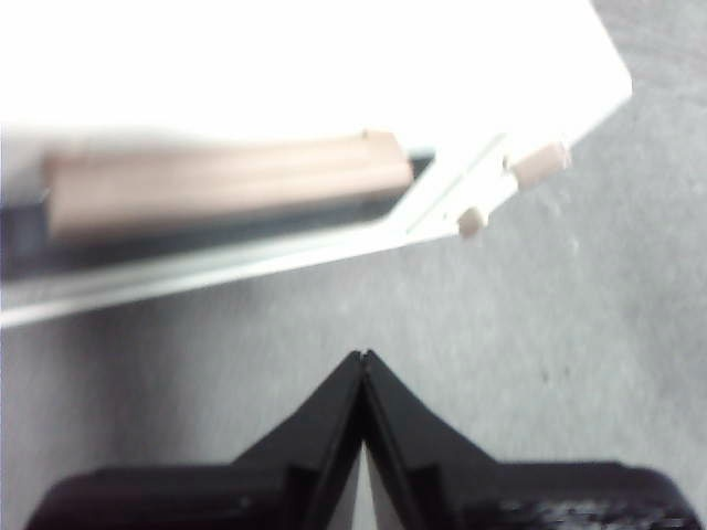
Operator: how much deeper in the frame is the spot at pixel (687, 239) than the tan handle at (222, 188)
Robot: roughly 36.7 centimetres
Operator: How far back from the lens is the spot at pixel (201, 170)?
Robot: roughly 18.4 centimetres
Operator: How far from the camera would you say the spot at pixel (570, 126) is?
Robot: roughly 29.3 centimetres
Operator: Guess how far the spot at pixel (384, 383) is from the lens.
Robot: roughly 11.0 centimetres
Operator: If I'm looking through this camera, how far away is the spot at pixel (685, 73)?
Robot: roughly 67.9 centimetres
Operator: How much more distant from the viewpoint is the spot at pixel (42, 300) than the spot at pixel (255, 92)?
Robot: roughly 9.7 centimetres
